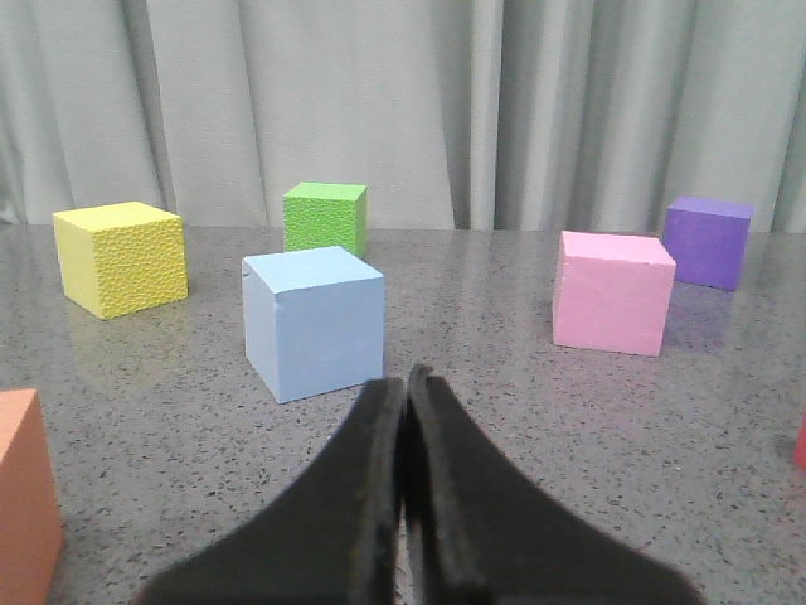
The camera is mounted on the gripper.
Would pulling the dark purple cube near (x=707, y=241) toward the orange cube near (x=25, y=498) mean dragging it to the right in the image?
no
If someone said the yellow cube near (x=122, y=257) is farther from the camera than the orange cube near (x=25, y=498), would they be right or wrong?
right
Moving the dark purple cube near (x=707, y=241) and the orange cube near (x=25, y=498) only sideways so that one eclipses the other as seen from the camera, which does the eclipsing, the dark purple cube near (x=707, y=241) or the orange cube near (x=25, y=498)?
the orange cube
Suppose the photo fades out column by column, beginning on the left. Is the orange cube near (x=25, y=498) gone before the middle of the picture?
yes
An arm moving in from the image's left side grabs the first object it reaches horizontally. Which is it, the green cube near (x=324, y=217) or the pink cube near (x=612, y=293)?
the green cube
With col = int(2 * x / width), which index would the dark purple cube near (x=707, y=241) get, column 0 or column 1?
column 1
